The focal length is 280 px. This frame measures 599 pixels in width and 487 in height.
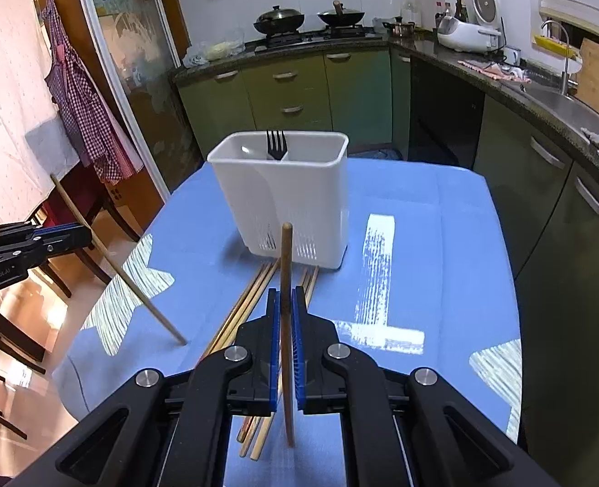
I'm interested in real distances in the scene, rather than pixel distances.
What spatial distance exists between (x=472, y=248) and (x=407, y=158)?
139.2 centimetres

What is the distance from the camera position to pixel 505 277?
0.973 ft

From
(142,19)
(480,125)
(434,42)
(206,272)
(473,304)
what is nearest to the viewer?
(473,304)

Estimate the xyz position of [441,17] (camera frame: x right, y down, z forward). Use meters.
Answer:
(0.879, -1.307, 1.090)

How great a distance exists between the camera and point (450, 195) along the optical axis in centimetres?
41.5

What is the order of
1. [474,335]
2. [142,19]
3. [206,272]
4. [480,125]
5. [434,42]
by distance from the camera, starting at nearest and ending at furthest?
[474,335] → [206,272] → [480,125] → [142,19] → [434,42]

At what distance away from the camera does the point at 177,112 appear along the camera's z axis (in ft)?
4.693

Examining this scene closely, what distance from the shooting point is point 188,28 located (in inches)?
57.99

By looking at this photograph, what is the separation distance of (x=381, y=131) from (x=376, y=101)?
0.221m

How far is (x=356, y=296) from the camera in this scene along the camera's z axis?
32.4 centimetres

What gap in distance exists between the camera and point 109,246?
1577 mm

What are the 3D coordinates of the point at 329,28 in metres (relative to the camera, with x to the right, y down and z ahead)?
(0.226, -1.415, 1.458)

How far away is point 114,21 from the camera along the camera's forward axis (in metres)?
0.740

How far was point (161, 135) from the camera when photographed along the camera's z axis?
1239 mm

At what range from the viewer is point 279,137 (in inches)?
11.72

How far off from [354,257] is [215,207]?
26.7 centimetres

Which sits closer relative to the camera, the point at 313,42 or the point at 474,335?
the point at 474,335

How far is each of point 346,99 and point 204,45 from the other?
989 mm

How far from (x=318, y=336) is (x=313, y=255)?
0.251 meters

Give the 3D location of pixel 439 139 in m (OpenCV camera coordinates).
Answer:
(0.629, -0.452, 1.080)

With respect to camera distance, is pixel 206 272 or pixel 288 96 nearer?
pixel 206 272

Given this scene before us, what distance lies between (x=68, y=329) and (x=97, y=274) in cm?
49.8

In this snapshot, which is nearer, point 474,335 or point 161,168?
point 474,335
